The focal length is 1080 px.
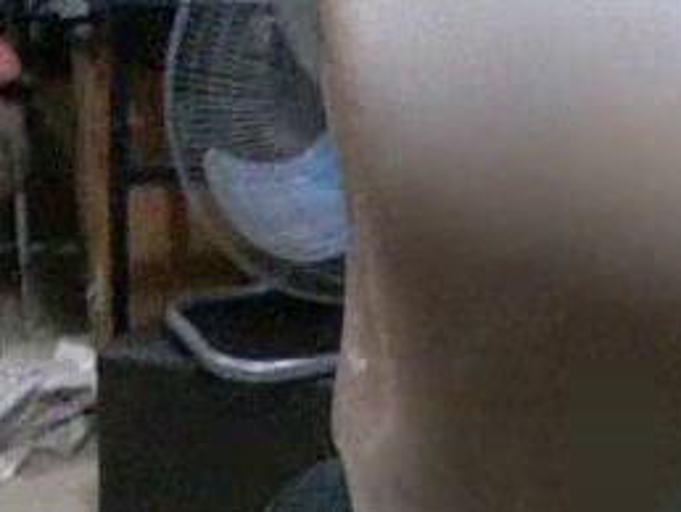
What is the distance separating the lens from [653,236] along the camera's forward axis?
54 mm

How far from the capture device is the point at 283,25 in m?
1.054

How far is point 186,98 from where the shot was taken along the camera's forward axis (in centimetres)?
104.8

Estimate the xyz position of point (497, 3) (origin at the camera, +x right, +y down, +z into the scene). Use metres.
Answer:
(0.008, -0.013, 0.057)

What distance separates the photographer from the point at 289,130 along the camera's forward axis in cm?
107.8

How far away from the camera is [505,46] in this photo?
0.057 metres

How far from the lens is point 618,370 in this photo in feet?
0.184

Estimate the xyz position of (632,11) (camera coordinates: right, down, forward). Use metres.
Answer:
(0.015, -0.012, 0.055)

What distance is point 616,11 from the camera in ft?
0.182

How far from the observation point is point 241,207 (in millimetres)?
1081

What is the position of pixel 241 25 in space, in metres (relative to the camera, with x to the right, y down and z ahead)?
(-0.090, -0.211, 1.044)

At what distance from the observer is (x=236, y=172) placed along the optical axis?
1.077 m
